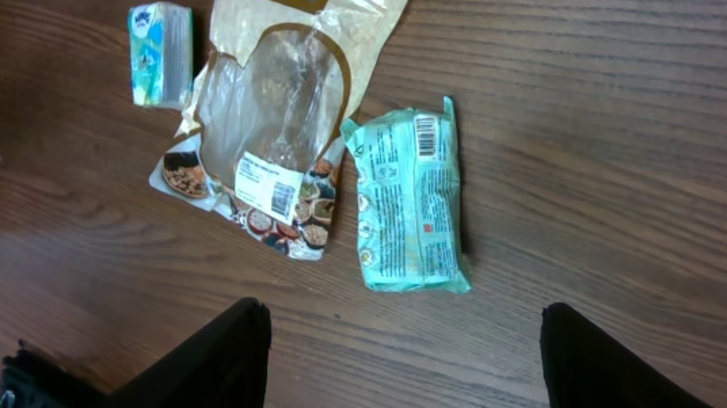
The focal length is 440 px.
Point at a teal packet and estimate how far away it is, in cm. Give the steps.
Location: (408, 208)
Endpoints: (398, 111), (415, 289)
Apparent span = sqrt((415 - 398)^2 + (289 - 111)^2) = 179 px
True span ≈ 11.6 cm
Distance = focal length * true span / apparent span = 440 * 11.6 / 179 = 28.5 cm
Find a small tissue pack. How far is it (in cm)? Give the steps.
Location: (160, 52)
Endpoints: (158, 3), (162, 107)
Apparent span = sqrt((162 - 158)^2 + (107 - 3)^2) = 104 px
True span ≈ 7.4 cm
Distance = focal length * true span / apparent span = 440 * 7.4 / 104 = 31.3 cm
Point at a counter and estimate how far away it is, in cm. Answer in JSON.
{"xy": [623, 42], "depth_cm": 25.4}
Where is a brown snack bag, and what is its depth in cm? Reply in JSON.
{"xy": [290, 82], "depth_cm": 29.1}
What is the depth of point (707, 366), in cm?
26.5
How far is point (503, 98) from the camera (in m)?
0.280
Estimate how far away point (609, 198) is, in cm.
26.9
